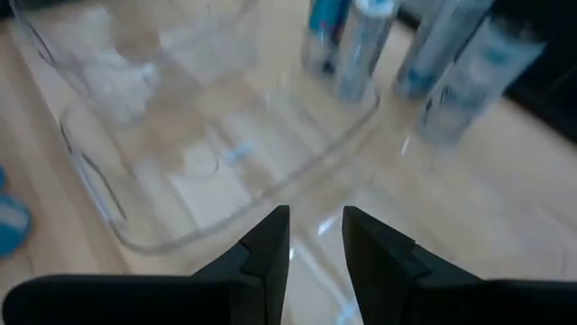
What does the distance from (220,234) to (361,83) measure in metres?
0.253

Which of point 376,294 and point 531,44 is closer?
point 376,294

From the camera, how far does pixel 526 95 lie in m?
0.425

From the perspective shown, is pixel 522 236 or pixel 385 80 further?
pixel 385 80

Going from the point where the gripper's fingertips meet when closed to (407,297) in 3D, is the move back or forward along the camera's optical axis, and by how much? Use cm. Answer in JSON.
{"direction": "back", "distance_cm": 4.9}

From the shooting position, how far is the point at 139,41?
0.446 meters

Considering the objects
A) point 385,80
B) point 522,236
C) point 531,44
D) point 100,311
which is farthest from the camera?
point 385,80

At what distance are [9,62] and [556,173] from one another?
0.756 metres

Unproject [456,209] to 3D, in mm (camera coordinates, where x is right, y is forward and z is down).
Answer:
(196, 340, 54)

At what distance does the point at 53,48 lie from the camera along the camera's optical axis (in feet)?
1.402

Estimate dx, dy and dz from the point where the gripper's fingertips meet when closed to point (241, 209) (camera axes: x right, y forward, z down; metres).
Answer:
(-0.064, 0.212, 0.032)

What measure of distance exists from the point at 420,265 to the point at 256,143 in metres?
0.316

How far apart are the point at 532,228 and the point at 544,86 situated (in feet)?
0.773

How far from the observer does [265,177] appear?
0.344 meters

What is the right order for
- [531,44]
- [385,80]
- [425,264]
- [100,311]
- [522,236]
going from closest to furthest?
1. [100,311]
2. [425,264]
3. [531,44]
4. [522,236]
5. [385,80]

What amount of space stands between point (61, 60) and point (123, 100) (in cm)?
12.8

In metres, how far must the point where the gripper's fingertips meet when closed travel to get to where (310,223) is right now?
0.215

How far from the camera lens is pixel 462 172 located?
36.6 centimetres

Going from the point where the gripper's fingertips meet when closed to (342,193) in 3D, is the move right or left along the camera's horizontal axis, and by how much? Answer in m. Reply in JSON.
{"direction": "right", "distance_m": 0.051}

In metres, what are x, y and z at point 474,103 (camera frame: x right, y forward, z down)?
(0.200, 0.312, -0.065)

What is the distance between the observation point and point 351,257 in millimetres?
94

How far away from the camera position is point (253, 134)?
37.3 cm

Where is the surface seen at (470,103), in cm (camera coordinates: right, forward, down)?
(19.5, 31.3, -6.5)

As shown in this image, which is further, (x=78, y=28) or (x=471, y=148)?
(x=78, y=28)

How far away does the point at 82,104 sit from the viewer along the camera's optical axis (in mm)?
379

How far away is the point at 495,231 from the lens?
330 mm

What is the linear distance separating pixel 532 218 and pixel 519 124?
14.8 cm
